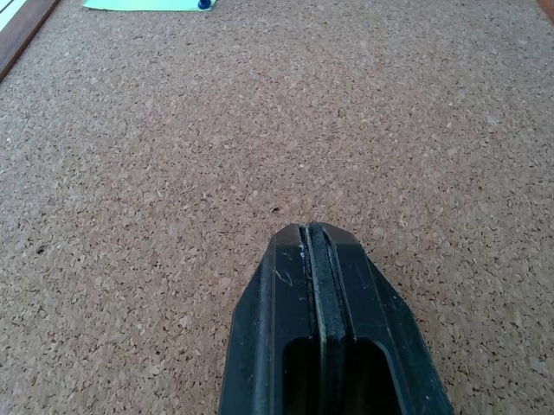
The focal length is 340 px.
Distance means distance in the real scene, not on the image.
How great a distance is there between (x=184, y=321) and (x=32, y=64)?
0.521 ft

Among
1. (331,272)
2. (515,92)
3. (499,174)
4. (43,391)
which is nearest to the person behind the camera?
(331,272)

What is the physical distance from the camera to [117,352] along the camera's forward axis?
9.6cm

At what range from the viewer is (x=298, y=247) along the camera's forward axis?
79mm

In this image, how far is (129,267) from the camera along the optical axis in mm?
109

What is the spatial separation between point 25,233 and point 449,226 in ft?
0.480

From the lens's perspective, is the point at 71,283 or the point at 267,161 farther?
the point at 267,161

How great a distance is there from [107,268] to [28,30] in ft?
0.525

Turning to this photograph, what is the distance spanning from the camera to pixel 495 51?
0.160 meters

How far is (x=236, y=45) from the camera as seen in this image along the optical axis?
0.170 m

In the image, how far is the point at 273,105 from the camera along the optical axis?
0.478ft

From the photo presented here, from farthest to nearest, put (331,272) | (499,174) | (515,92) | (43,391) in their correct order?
(515,92) > (499,174) > (43,391) > (331,272)

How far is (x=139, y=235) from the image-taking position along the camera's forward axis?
115mm

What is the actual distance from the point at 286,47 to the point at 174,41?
5.8 cm

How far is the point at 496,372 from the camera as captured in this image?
0.092 m

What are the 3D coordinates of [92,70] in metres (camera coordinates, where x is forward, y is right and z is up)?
(0.164, -0.090, 0.068)

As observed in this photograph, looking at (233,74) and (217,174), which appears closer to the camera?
(217,174)

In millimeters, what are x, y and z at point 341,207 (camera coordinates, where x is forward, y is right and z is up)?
(119, 22, 1)

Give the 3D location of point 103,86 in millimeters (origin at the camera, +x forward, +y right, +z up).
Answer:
(157, -81, 58)

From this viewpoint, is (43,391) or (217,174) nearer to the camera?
(43,391)

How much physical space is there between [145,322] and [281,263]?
2.06 inches

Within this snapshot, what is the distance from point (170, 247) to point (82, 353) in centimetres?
3.9

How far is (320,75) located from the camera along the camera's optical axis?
15.5 cm
